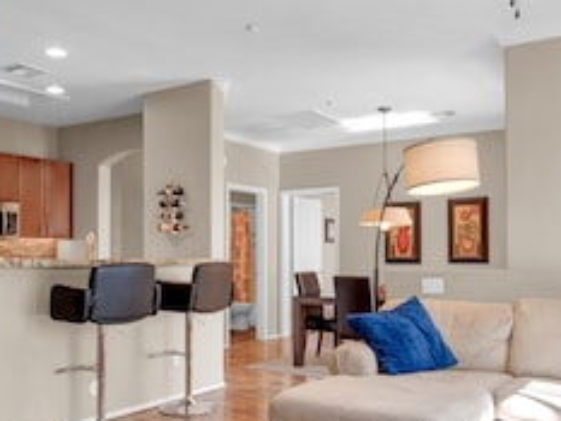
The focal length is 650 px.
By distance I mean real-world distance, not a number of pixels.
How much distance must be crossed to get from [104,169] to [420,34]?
3.99m

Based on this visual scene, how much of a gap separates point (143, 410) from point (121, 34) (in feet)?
8.59

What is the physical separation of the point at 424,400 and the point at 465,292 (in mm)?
1701

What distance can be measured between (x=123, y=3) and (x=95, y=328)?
6.84ft

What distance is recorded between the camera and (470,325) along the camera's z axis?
3.91 metres

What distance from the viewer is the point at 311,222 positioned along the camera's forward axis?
9.32 m

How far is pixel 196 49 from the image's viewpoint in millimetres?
4699

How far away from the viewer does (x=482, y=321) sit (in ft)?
12.8

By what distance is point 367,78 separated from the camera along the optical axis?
5.49 metres

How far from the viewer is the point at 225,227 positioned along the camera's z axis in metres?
5.70

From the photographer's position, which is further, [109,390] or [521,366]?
[109,390]

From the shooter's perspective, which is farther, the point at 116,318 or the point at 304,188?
the point at 304,188

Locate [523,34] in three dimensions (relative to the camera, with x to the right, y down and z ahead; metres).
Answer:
(1.61, -1.15, 4.33)

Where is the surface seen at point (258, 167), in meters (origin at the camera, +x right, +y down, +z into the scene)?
(-0.28, -0.54, 8.48)

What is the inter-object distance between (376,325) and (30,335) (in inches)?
81.7

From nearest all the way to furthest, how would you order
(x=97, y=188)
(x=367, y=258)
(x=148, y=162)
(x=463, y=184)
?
(x=463, y=184) → (x=148, y=162) → (x=97, y=188) → (x=367, y=258)

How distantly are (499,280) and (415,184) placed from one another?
1.38m

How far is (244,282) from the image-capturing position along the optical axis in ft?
28.8

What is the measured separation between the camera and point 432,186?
337 cm

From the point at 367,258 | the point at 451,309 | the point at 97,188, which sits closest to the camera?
the point at 451,309

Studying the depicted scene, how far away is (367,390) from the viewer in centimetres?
316

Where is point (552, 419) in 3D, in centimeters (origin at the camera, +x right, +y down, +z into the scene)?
(130, 101, 305)

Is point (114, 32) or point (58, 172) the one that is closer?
point (114, 32)
